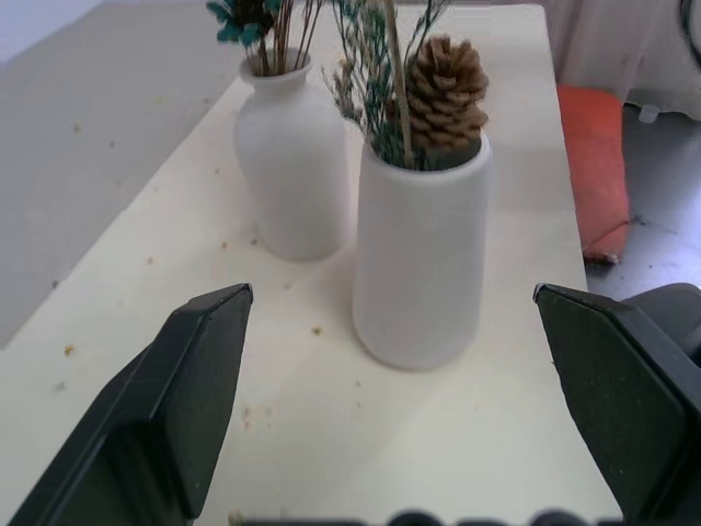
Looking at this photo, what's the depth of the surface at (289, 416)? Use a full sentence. The camera is separated from the surface at (289, 416) by 9.3 in.
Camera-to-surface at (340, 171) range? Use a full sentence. Along the camera's viewing axis, the surface at (340, 171) is 11.2 in out.
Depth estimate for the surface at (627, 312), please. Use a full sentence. In this image, the depth of the surface at (627, 312) is roughly 3.0 in.
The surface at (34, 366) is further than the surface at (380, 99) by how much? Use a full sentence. The camera's distance to the surface at (34, 366) is greater than its distance to the surface at (380, 99) by 4.3 in.
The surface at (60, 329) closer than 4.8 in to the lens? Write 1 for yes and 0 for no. 0
